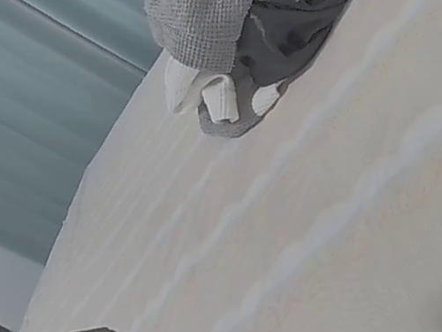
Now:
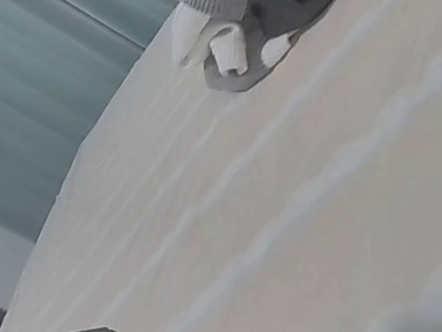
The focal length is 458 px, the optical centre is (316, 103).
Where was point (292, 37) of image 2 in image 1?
[280, 87]
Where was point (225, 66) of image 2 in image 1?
[217, 116]
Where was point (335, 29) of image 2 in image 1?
[320, 84]
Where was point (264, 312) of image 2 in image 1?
out of view
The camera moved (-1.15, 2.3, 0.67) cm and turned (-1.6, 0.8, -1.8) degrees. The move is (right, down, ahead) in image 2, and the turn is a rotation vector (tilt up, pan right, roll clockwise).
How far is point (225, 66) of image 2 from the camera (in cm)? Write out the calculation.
In image 1: (217, 116)
Lens distortion: small
Without the rotation = (217, 116) rotated by (1.6, -0.8, 1.8) degrees = (210, 100)
Parallax in y = 100 − 66 = 34 px
Pixels from centre = 100 − 103 = -3 px
Depth = (focal length × move down − pixels from centre × move ahead) / parallax = (458 × 2.3 − (-3) × 0.67) / 34 = (1053.4 − (-2.01)) / 34 = 1055.41 / 34 = 31.0 cm
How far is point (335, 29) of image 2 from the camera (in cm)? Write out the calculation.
In image 1: (320, 84)
Lens distortion: small
Without the rotation = (320, 84) rotated by (1.6, -0.8, 1.8) degrees = (314, 71)
Parallax in y = 71 − 29 = 42 px
Pixels from centre = 71 − 103 = -32 px
Depth = (focal length × move down − pixels from centre × move ahead) / parallax = (458 × 2.3 − (-32) × 0.67) / 42 = (1053.4 − (-21.44)) / 42 = 1074.84 / 42 = 25.6 cm
